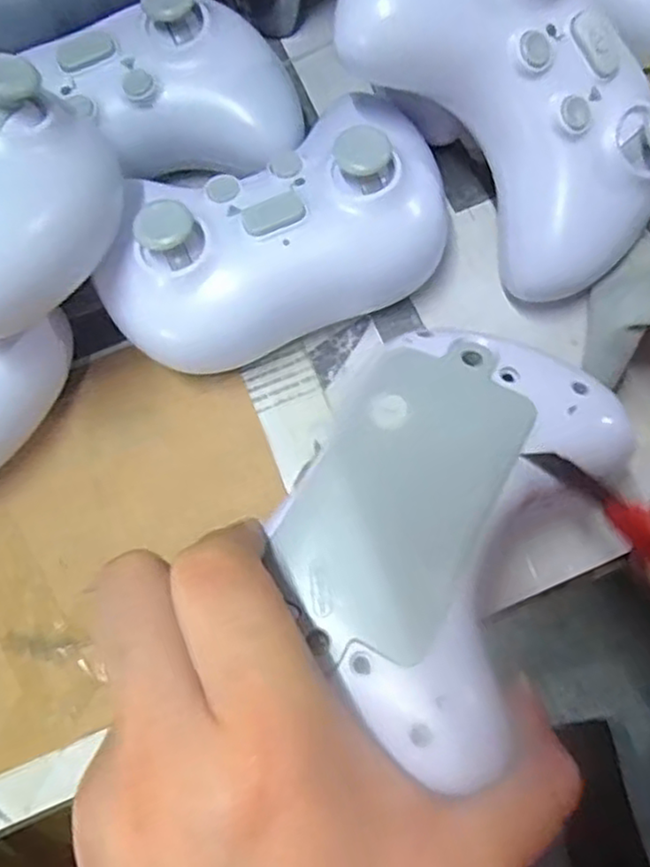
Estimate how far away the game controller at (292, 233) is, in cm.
21.9
